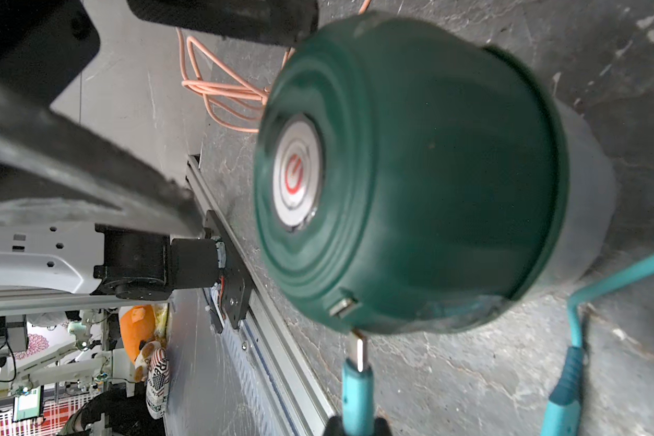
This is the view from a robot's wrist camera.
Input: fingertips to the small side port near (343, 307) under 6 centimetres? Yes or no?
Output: Yes.
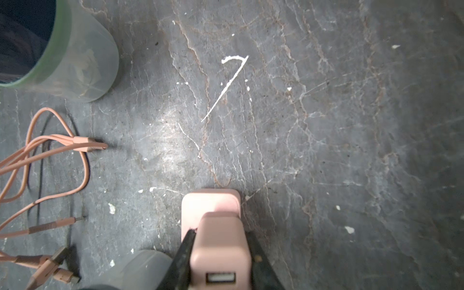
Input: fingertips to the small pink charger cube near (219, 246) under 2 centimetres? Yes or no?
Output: No.
